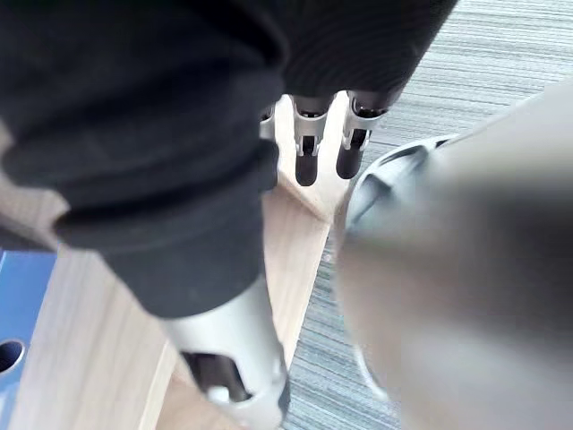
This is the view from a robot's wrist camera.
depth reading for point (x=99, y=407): 17.7 cm
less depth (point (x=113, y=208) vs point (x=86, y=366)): point (x=113, y=208)
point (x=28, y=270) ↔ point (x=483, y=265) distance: 27.2 cm
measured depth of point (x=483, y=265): 9.9 cm
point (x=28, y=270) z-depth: 19.3 cm
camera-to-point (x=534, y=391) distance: 7.6 cm
